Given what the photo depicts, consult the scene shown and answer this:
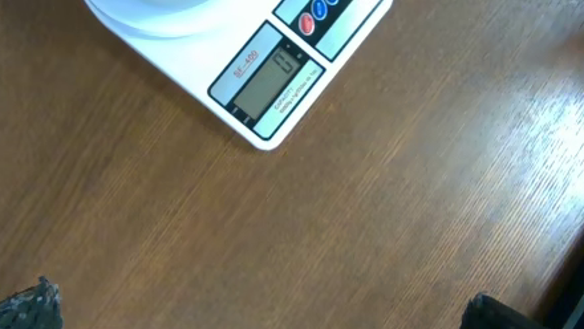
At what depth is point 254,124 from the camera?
30.0cm

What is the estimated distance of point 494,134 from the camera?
327 millimetres

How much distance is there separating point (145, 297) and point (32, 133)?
0.147m

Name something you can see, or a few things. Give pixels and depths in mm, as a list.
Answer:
- scale (287, 49): 304 mm

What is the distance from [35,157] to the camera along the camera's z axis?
12.03 inches

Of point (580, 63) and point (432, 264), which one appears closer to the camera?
point (432, 264)

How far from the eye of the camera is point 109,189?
1.005ft

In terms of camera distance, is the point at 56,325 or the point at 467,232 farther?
the point at 467,232

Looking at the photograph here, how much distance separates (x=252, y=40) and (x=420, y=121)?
5.35 inches

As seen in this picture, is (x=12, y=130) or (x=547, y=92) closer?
(x=12, y=130)

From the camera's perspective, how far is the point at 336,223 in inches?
12.34

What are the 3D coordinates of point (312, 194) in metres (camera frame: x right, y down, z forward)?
(0.014, 0.022, 0.314)

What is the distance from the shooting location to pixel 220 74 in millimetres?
297

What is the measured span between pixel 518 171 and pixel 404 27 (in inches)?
5.38

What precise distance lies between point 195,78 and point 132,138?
67 mm

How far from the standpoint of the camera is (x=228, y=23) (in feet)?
0.978

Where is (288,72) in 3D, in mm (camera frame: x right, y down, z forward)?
(-3, -65, 304)

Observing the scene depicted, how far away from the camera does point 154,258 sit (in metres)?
0.303
